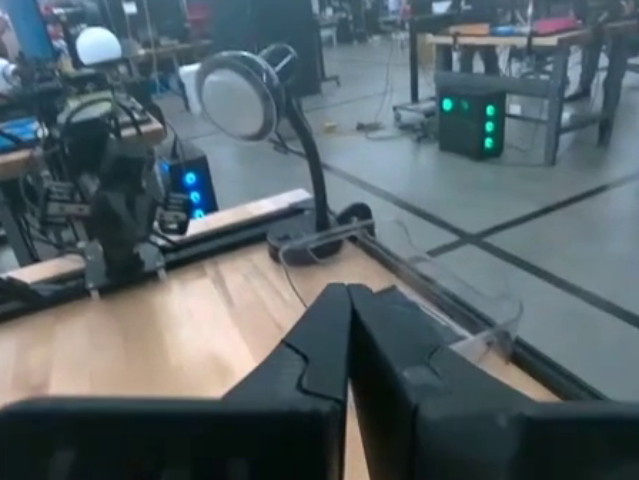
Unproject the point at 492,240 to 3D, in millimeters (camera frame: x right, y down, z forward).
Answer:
(932, 3, 2538)

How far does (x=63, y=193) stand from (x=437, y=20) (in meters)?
4.444

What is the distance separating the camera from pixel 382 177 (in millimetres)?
3570

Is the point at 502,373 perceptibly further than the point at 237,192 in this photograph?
No

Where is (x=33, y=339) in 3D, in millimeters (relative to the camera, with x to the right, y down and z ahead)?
(-406, 141, 642)

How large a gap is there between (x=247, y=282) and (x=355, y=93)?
5.195 meters

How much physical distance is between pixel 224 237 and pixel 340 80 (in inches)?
203.69

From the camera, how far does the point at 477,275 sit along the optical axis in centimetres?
225.8

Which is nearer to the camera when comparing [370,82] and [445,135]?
[445,135]

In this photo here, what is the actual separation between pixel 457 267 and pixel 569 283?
0.492 meters

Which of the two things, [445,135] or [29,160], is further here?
[445,135]

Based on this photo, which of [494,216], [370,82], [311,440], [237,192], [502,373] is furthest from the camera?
[370,82]

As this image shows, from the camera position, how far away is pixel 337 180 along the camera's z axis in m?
3.622

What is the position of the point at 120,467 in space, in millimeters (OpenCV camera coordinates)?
(-15, 18, 35)

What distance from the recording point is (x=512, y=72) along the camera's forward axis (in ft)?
12.315

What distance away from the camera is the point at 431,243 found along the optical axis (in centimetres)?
257.8

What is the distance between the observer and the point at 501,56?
3815mm

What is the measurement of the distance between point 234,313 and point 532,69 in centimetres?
375.4

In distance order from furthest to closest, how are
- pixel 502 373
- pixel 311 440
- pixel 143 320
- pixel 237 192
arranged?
pixel 237 192
pixel 143 320
pixel 502 373
pixel 311 440

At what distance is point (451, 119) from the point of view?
12.769 feet

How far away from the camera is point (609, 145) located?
3.622 meters

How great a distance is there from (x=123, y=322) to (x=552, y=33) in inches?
139.92

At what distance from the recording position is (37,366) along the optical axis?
58.6 centimetres
